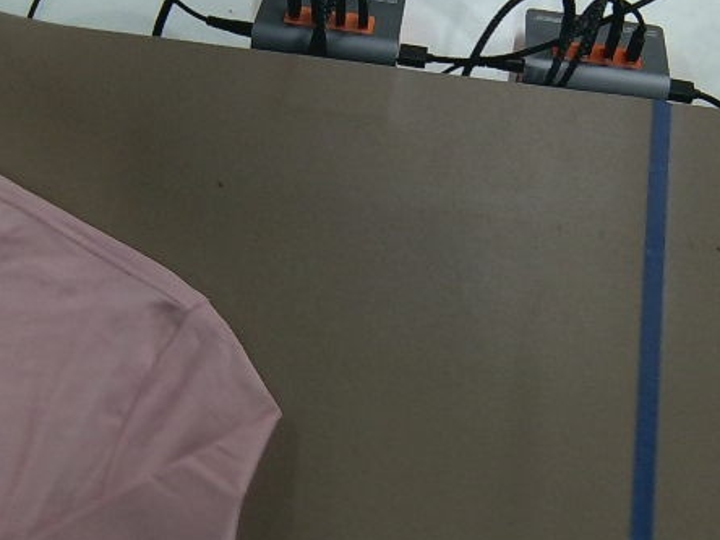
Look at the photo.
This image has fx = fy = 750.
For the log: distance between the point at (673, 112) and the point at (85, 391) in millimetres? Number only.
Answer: 319
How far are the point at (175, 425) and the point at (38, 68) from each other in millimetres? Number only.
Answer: 198
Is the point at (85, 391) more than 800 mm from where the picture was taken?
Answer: No.
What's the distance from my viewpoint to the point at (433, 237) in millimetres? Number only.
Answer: 363
